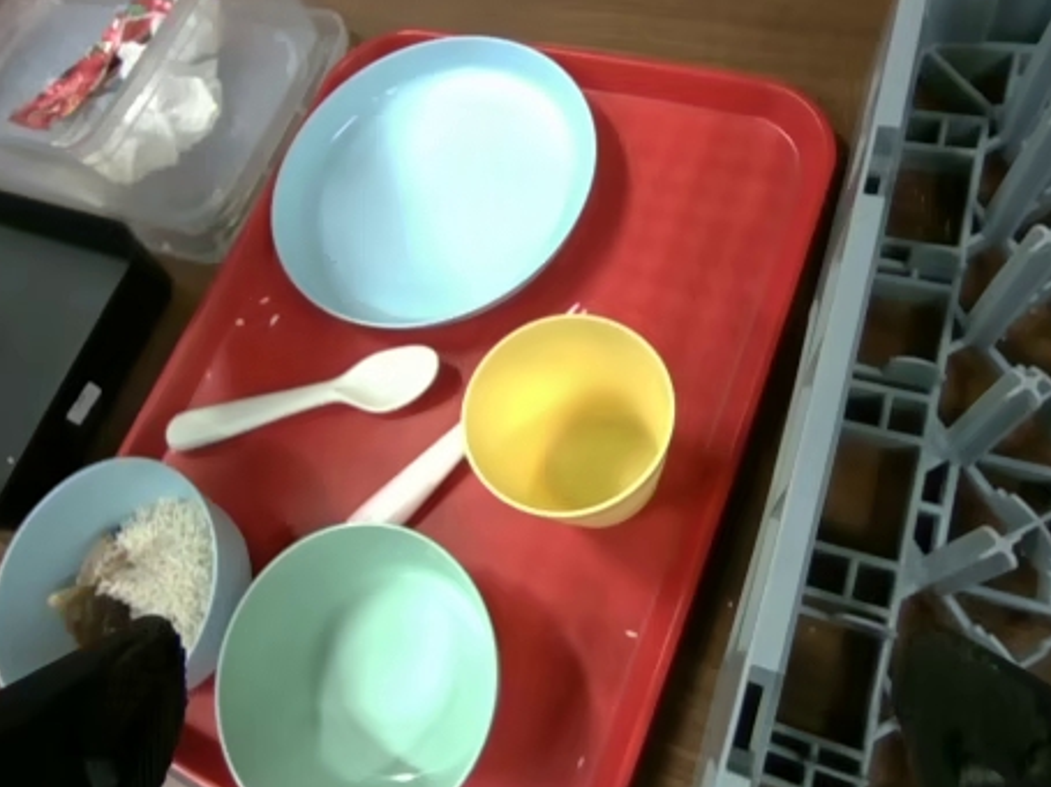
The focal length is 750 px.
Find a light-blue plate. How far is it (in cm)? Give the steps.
Position in the image: (440, 162)
Edges: (293, 283), (574, 83)
Size in the image = sqrt((574 - 293)**2 + (283 - 83)**2) = 345 px
Actual size ~ 18.5 cm
Depth = focal length * actual size / size in the image = 750 * 18.5 / 345 = 40.2 cm
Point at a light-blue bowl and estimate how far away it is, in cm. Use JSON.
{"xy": [86, 508], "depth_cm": 36.2}
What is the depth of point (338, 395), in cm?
37.8
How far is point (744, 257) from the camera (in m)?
0.363
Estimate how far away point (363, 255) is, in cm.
41.4
